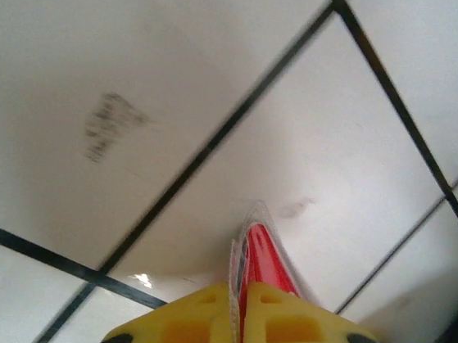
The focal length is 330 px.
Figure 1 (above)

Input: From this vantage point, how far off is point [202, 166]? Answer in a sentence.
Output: The distance from the camera to point [202, 166] is 8.9cm.
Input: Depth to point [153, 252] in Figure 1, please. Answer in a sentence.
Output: Point [153, 252] in Figure 1 is at a depth of 9.3cm.
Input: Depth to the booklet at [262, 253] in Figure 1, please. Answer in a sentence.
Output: The booklet at [262, 253] in Figure 1 is at a depth of 10.0cm.
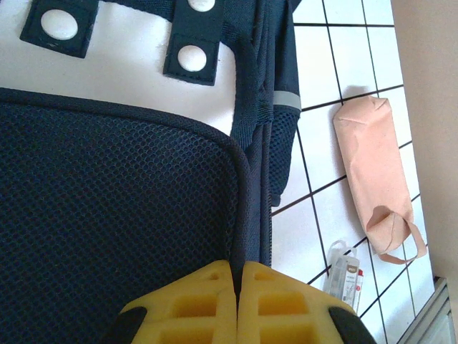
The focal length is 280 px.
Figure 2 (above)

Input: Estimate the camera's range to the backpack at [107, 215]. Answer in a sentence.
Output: In camera coordinates, the backpack at [107, 215] has a depth of 10.1cm.
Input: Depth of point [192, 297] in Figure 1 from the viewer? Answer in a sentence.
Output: Point [192, 297] in Figure 1 appears at a camera distance of 7.9cm.
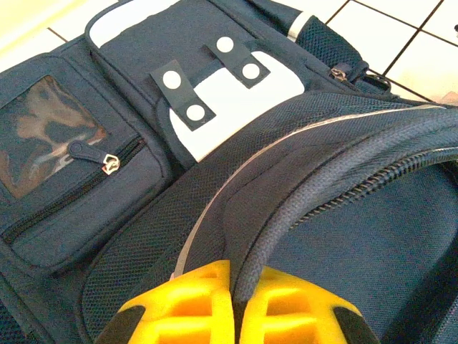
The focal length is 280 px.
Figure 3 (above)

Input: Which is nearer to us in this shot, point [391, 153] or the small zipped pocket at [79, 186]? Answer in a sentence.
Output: Comparing point [391, 153] with the small zipped pocket at [79, 186], the nearer to the camera is point [391, 153].
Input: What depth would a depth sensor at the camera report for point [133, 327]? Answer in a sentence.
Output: The distance between the lens and point [133, 327] is 5.7cm.
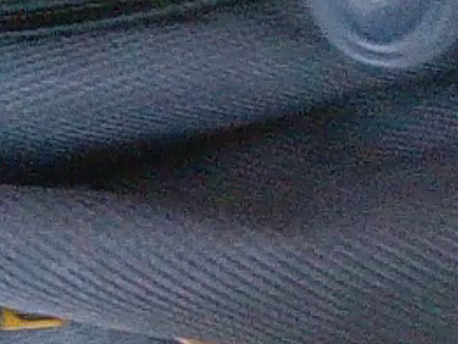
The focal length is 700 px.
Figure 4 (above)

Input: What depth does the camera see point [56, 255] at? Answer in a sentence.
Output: The image puts point [56, 255] at a depth of 6.5cm.
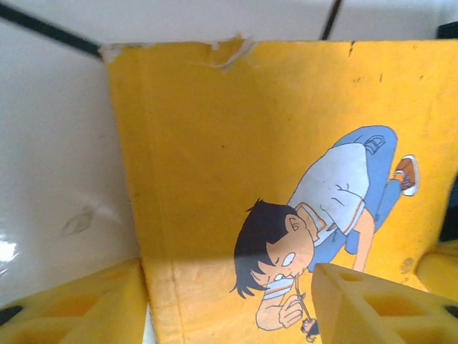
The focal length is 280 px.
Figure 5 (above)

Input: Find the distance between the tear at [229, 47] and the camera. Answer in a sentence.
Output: From where the picture was taken, the tear at [229, 47] is about 7.7cm away.
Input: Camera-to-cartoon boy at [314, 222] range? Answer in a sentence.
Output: The camera depth at the cartoon boy at [314, 222] is 10.7cm.
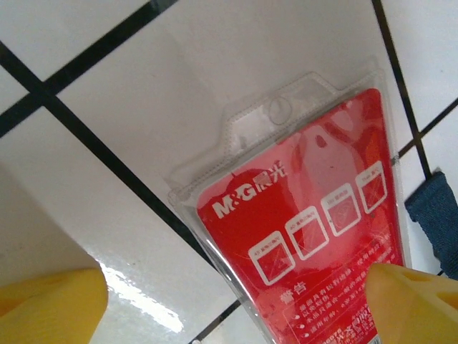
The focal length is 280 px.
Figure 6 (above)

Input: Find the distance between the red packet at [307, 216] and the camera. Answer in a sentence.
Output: The camera depth at the red packet at [307, 216] is 10.1cm.
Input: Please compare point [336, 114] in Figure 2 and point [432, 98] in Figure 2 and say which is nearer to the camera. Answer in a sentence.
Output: Weighing point [336, 114] in Figure 2 against point [432, 98] in Figure 2 for camera distance, the nearer is point [336, 114] in Figure 2.
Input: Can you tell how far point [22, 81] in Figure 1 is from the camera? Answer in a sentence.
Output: The camera is separated from point [22, 81] in Figure 1 by 6.6cm.
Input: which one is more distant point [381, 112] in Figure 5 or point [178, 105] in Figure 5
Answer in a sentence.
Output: Looking at point [381, 112] in Figure 5 and point [178, 105] in Figure 5, the one further back is point [381, 112] in Figure 5.
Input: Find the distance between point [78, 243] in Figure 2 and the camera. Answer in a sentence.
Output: In camera coordinates, point [78, 243] in Figure 2 has a depth of 9.7cm.
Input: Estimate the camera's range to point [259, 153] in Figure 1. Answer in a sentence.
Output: The z-distance from the camera to point [259, 153] in Figure 1 is 9.4cm.
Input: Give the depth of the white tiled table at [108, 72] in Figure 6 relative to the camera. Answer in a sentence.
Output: The camera is separated from the white tiled table at [108, 72] in Figure 6 by 7.1cm.
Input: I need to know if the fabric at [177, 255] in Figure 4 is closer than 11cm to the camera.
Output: yep
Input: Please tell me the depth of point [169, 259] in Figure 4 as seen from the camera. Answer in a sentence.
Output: The camera is separated from point [169, 259] in Figure 4 by 6.5cm.
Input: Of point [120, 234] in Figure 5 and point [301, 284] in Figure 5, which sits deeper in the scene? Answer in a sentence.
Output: Ranking point [120, 234] in Figure 5 and point [301, 284] in Figure 5 by depth, the farther comes out as point [301, 284] in Figure 5.
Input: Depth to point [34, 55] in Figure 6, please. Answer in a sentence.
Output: From the lens, point [34, 55] in Figure 6 is about 6.4cm away.
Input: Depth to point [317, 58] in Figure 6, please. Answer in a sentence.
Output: Point [317, 58] in Figure 6 has a depth from the camera of 9.1cm.
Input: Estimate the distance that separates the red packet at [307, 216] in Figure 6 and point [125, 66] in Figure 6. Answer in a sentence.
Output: distance from the red packet at [307, 216] in Figure 6 to point [125, 66] in Figure 6 is roughly 7.5cm
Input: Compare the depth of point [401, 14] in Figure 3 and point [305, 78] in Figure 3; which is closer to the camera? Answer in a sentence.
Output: Between point [401, 14] in Figure 3 and point [305, 78] in Figure 3, the lens is nearest to point [305, 78] in Figure 3.
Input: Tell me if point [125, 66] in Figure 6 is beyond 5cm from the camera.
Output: yep
